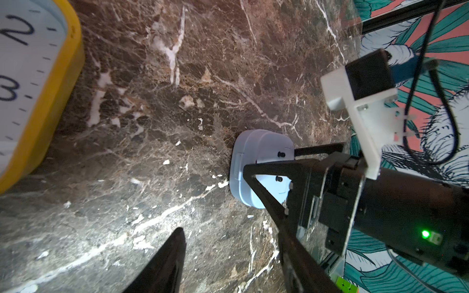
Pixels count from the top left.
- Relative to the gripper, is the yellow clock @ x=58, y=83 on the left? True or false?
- True.
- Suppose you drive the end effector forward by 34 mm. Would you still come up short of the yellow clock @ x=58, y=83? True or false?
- False.
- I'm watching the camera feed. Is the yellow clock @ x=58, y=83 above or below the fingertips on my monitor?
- Above.
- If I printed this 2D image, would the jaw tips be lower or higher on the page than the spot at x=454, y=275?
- Higher.
